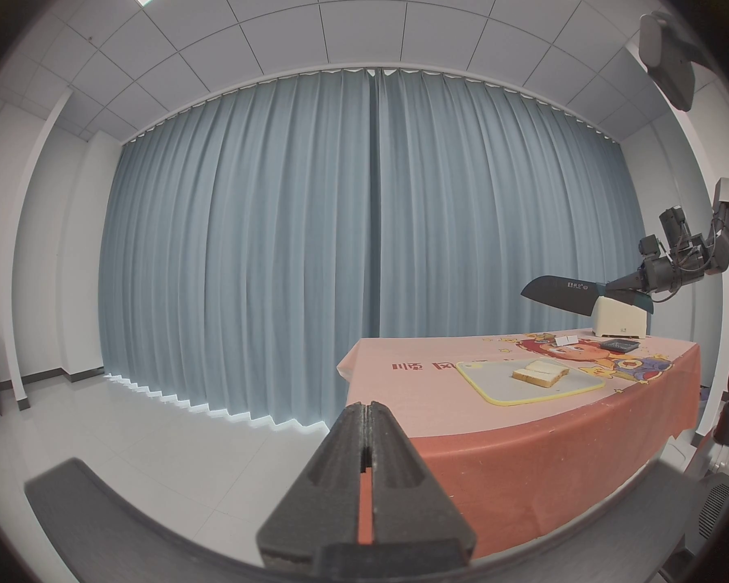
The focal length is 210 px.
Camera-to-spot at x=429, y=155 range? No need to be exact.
1.3 m.
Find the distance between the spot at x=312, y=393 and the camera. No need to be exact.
1.3 m.
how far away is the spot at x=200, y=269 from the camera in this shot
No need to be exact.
1.3 m.
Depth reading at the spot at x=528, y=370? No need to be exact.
0.3 m.
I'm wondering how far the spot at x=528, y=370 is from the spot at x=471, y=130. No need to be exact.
1.8 m.
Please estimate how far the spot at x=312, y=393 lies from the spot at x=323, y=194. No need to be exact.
1.3 m.
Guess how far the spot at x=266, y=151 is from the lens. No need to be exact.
1.3 m.
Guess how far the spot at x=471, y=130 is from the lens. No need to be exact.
1.3 m.
